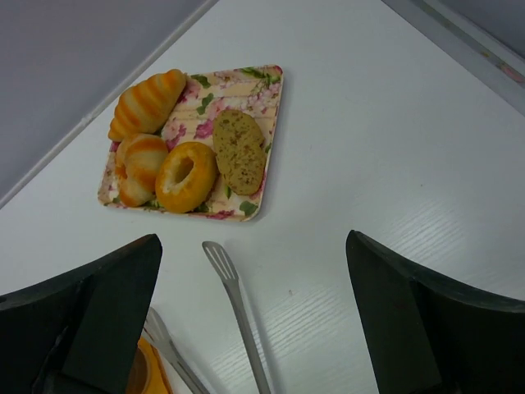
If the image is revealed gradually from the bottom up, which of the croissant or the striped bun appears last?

The croissant

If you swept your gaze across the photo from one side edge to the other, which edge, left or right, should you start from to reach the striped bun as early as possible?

Left

